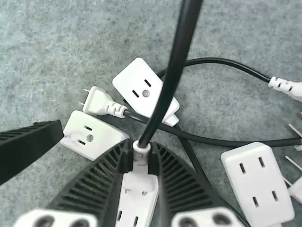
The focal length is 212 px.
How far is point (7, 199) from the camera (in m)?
0.19
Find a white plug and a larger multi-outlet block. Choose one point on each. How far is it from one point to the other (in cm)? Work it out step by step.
White plug: pixel (140, 147), depth: about 12.1 cm
Larger multi-outlet block: pixel (259, 182), depth: about 13.3 cm
Gap across the image: about 7.7 cm
Depth gap = 13.3 - 12.1 = 1.2 cm
Distance = sqrt(gap across the image^2 + depth gap^2) = sqrt(7.7^2 + 1.2^2) = 7.8 cm
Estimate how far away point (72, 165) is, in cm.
18.4
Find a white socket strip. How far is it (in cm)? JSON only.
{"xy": [136, 198], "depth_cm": 14.9}
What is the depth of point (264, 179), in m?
0.13
